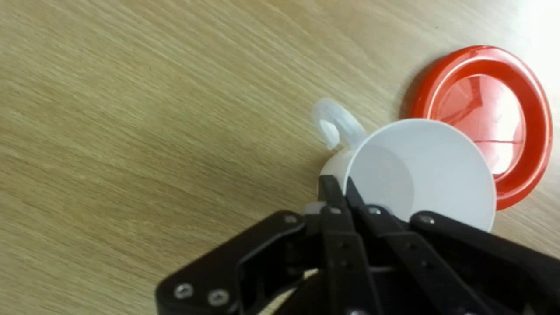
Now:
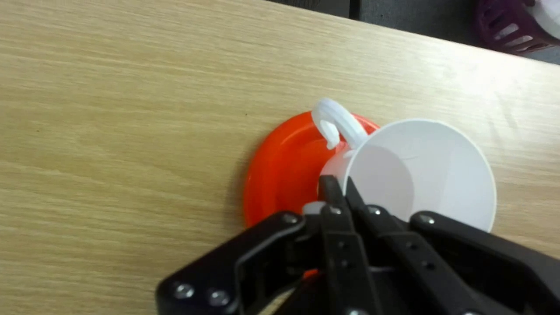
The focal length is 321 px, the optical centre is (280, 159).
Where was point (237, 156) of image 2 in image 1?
[420, 63]
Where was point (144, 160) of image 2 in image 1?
[349, 32]
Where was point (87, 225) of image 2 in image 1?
[291, 67]
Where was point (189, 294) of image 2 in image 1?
on the gripper
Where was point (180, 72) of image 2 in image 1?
out of view
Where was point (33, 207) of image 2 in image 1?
[256, 32]
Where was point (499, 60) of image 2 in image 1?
out of view
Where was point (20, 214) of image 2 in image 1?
[245, 33]
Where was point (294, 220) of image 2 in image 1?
on the gripper
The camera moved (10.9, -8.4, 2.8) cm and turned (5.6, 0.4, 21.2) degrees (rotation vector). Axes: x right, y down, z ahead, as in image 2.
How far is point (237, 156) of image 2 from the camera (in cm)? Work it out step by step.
Match in image 1: (420, 63)
Lens distortion: small
Without the rotation = (420, 63) rotated by (-5.6, -0.4, -21.2) degrees = (376, 54)
Shift in x = 376 - 237 = 139 px
Pixels from centre = 376 - 280 = 96 px
Depth = (focal length · move right - pixels from centre · move ahead) / shift = (321 · 10.9 - 96 · 2.8) / 139 = (3498.9 - 268.8) / 139 = 3230.1 / 139 = 23.2 cm
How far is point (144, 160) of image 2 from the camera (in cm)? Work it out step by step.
Match in image 1: (349, 32)
Lens distortion: small
Without the rotation = (349, 32) rotated by (-5.6, -0.4, -21.2) degrees = (301, 51)
Shift in x = 301 - 144 = 157 px
Pixels from centre = 301 - 280 = 21 px
Depth = (focal length · move right - pixels from centre · move ahead) / shift = (321 · 10.9 - 21 · 2.8) / 157 = (3498.9 - 58.8) / 157 = 3440.1 / 157 = 21.9 cm
